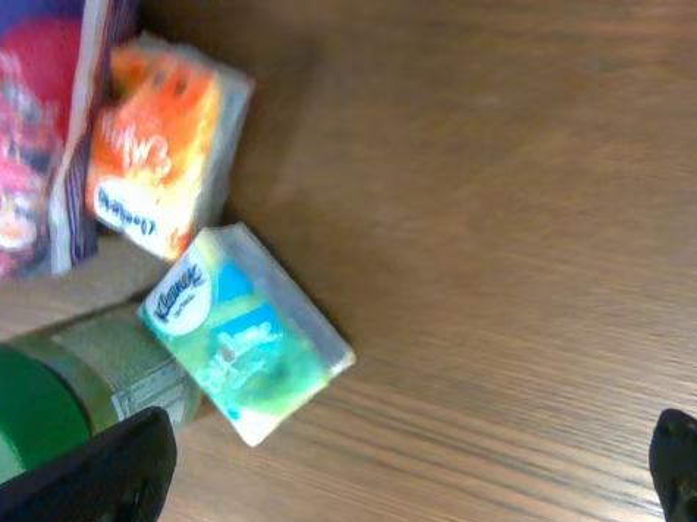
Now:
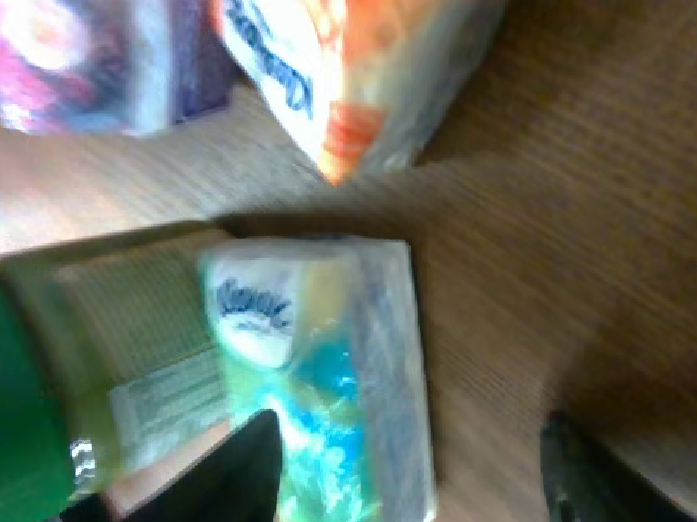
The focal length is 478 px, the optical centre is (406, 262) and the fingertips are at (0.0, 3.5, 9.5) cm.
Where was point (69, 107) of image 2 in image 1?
[21, 266]
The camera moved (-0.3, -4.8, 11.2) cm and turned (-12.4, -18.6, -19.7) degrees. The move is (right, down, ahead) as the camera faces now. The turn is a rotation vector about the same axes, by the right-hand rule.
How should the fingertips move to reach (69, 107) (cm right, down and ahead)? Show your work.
In image 1: (21, 266)
Lens distortion: small
Corrected for the turn = (21, 266) rotated by (12.4, 18.6, 19.7) degrees = (251, 80)
Shift in x = 251 - 69 = 182 px
Pixels from centre = 251 - 406 = -155 px
Depth = (focal length × move right - pixels from centre × move ahead) / shift = (478 × (-0.3) - (-155) × 11.2) / 182 = (-143.4 - (-1736)) / 182 = 1592.6 / 182 = 8.8 cm
Right of the camera = (x - centre x) × depth / focal length = (69 - 406) × 8.8 / 478 = -6.2 cm
Down from the camera = (y - centre y) × depth / focal length = (107 - 262) × 8.8 / 478 = -2.9 cm
Offset = (right, down, depth) - fingertips = (-6.2, -2.9, 8.8) - (0.0, 3.5, 9.5) = (-6.2, -6.4, -0.7) cm
Between the fingers? no
